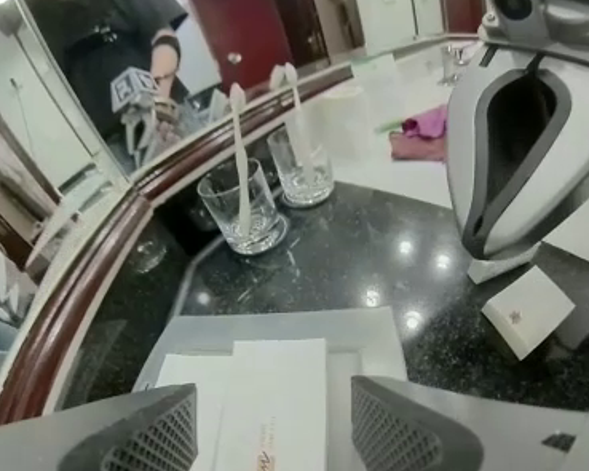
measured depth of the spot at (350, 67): 410mm
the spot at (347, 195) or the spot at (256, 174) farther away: The spot at (347, 195)
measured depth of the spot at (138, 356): 184mm
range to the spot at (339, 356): 141mm
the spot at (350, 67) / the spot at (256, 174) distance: 327mm
